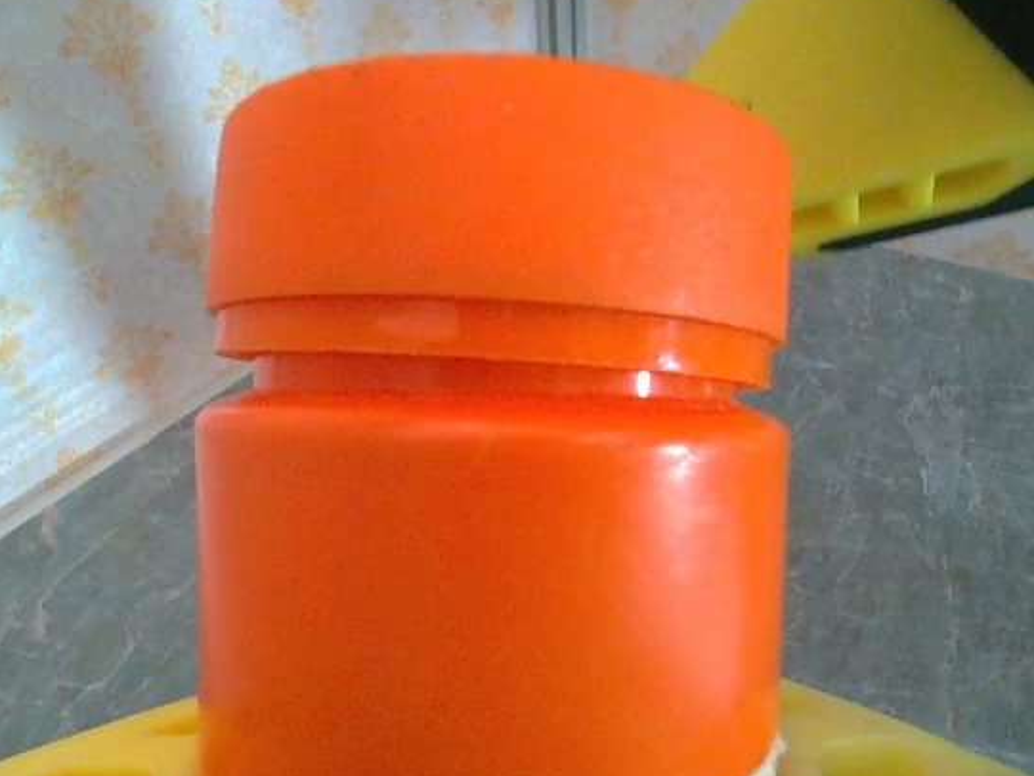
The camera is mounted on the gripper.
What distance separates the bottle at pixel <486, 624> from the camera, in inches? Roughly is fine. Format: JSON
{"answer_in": 2}
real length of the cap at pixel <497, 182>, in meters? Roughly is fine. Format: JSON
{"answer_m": 0.05}
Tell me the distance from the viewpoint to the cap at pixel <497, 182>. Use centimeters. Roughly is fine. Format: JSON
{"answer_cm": 5}
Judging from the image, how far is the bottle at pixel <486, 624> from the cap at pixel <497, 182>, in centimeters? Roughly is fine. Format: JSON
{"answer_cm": 3}
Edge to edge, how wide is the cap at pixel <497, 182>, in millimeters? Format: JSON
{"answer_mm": 16}
